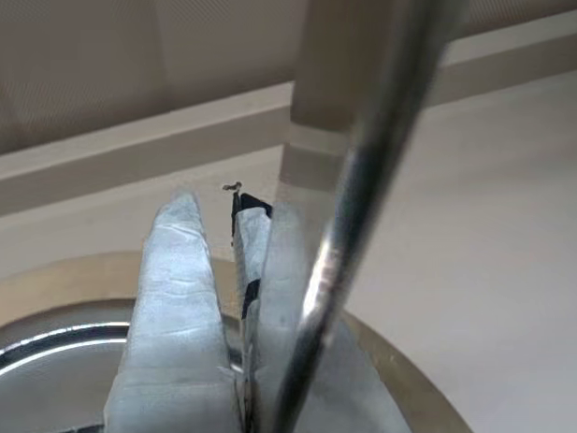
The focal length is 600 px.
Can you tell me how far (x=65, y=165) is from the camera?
10.47 inches

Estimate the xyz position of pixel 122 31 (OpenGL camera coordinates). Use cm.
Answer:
(-7.1, 7.9, -25.0)

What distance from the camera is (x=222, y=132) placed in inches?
11.28

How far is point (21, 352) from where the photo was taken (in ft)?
0.794

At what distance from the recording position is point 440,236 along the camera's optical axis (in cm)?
29.0

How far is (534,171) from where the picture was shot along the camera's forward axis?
0.311 m

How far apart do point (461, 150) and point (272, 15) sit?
11.5cm

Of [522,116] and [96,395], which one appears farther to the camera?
[522,116]

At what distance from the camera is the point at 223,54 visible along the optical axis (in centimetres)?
28.2

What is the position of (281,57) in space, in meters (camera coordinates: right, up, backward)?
(-0.005, 0.076, -0.298)

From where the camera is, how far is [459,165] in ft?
1.022

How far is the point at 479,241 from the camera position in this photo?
28.9 centimetres

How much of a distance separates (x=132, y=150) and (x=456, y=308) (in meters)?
0.158

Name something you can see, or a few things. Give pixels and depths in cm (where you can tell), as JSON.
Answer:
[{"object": "ladle handle", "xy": [357, 183]}, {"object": "lid", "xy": [10, 370], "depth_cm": 23.8}]

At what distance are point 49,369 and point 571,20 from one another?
0.970 ft

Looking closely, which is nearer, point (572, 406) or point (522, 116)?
point (572, 406)

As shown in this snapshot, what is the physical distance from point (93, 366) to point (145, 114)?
12.5cm
